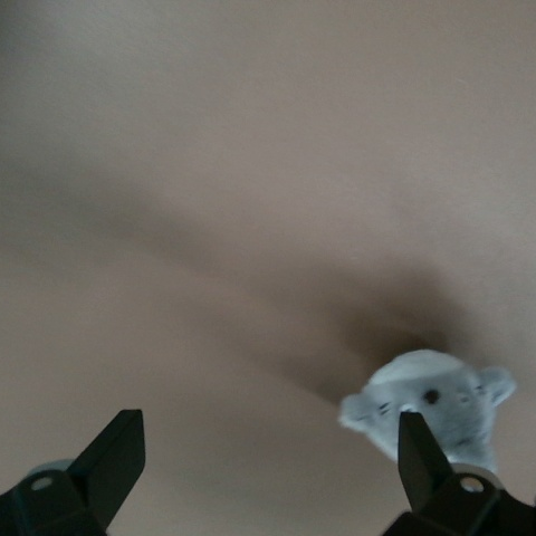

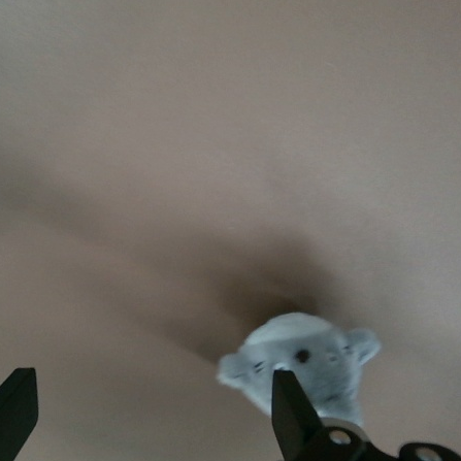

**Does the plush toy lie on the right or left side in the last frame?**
Right

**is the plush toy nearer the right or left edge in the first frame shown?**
Right

